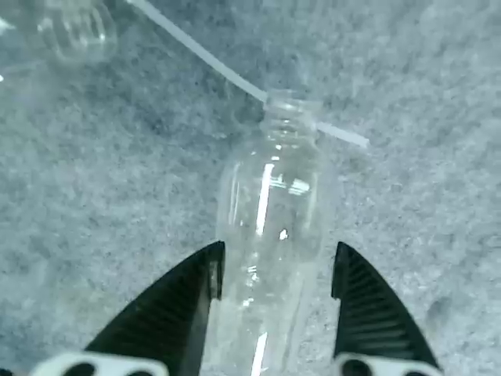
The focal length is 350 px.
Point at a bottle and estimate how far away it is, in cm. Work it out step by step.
Position in the image: (268, 211)
Opposite edges: (217, 230), (321, 238)
Span in the image = √((321 - 217)² + (238 - 230)²) = 104 px
Real span ≈ 4.5 cm
Depth = focal length · real span / span in the image = 350 · 4.5 / 104 = 15.1 cm
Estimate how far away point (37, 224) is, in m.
0.163
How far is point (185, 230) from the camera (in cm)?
16.1
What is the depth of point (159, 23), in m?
0.125
